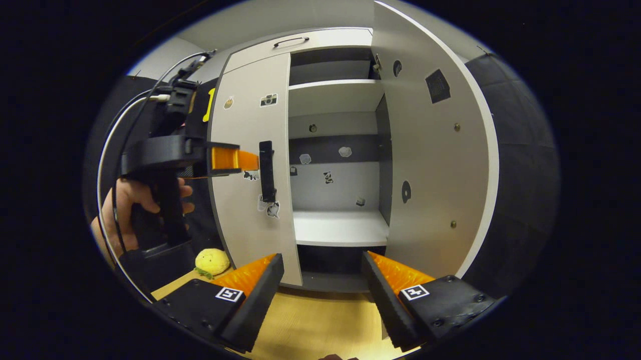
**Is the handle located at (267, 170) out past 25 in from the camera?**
No.

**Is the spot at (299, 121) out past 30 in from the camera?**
No.

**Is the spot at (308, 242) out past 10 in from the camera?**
Yes.

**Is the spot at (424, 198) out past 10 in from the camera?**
No.

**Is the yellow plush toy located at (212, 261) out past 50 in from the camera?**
No.

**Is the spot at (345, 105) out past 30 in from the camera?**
No.

